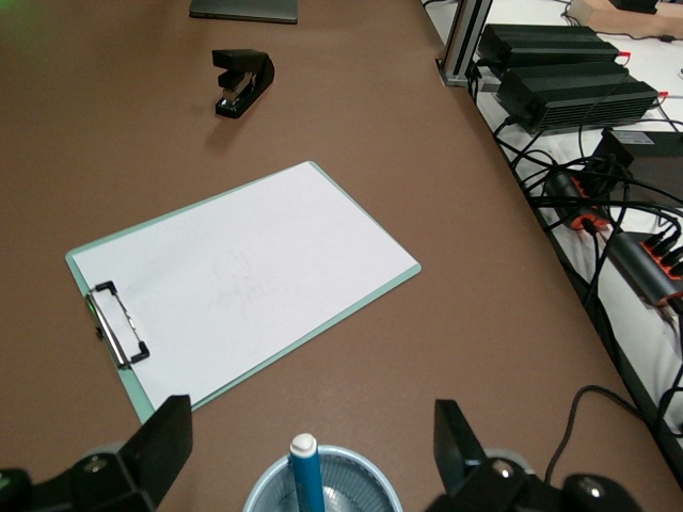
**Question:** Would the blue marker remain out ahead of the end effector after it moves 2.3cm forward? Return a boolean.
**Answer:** True

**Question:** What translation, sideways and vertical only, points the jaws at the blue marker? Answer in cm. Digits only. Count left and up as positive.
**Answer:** (1.0, -6.6)

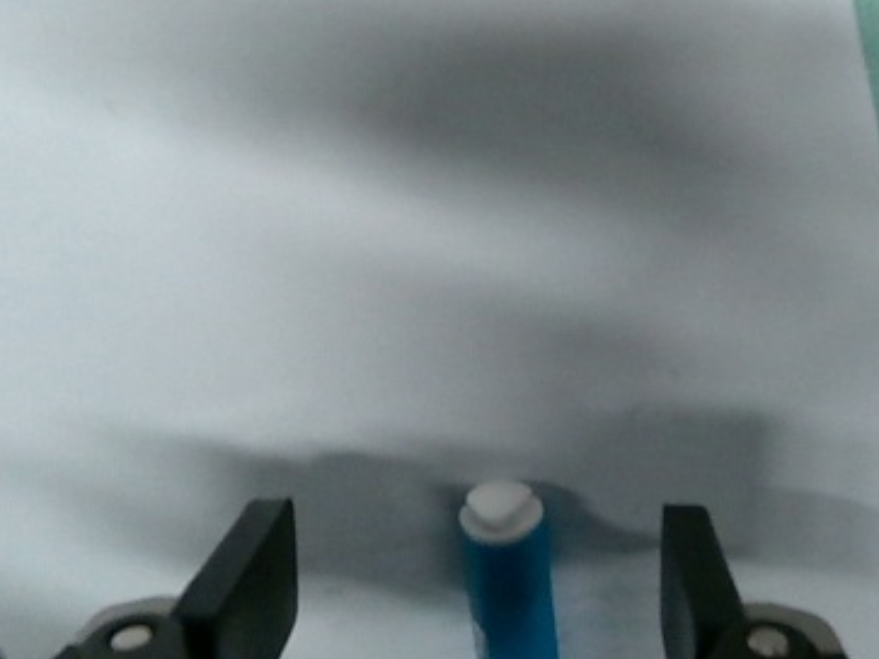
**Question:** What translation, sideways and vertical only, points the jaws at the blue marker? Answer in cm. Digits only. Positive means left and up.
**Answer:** (-0.4, -2.0)

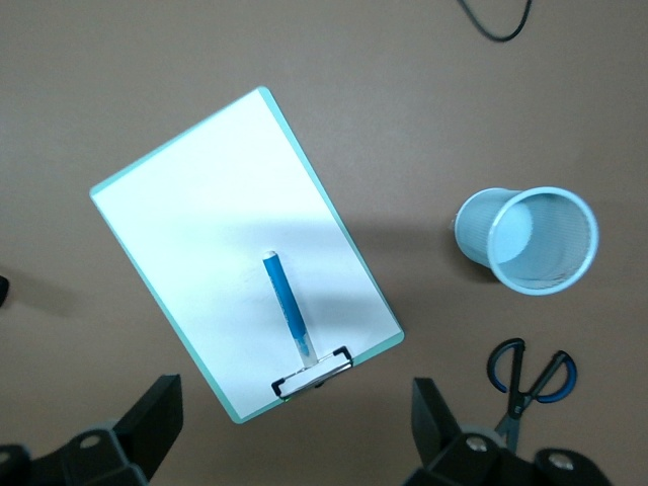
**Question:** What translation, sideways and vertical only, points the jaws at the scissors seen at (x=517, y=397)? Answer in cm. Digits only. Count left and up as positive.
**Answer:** (-22.8, -14.2)

